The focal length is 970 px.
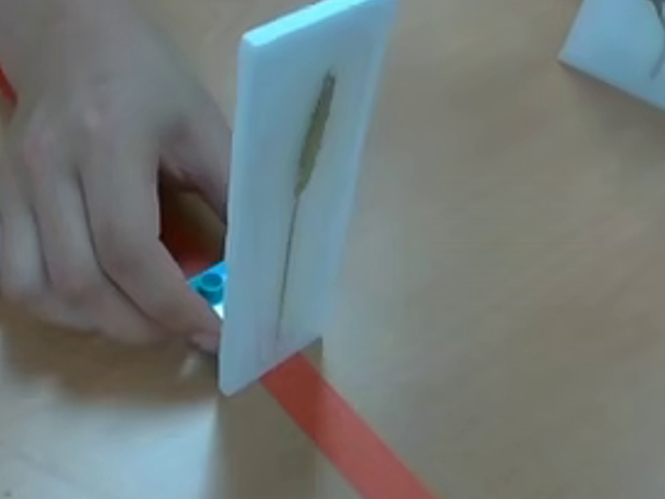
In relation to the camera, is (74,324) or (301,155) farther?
(74,324)

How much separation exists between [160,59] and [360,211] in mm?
100

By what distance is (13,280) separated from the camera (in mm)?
320

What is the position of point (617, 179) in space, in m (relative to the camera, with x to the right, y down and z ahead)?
(0.124, -0.030, 0.429)

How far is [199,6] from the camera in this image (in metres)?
0.462

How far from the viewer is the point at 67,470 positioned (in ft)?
0.989

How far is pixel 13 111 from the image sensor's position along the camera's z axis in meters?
0.400

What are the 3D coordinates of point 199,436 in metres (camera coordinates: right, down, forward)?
(-0.045, 0.062, 0.316)

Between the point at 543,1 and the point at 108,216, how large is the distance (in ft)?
0.955

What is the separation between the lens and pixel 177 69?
1.166 ft

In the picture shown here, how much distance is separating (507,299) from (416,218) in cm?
5.0

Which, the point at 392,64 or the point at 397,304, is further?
the point at 392,64

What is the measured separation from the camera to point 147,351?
33.5cm

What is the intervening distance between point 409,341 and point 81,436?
0.402 ft

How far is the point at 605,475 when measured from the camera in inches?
13.00

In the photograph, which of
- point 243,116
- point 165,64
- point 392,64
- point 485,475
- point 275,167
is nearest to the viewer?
point 243,116

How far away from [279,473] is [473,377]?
81mm

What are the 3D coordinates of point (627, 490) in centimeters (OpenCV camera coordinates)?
(10.0, 8.2, 32.8)

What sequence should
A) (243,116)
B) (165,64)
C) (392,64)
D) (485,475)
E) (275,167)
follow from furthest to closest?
(392,64) > (165,64) > (485,475) > (275,167) > (243,116)

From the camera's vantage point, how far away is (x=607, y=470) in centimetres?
33.2

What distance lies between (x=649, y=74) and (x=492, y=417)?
0.681 ft

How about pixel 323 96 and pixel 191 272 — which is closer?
pixel 323 96

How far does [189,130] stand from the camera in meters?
0.344
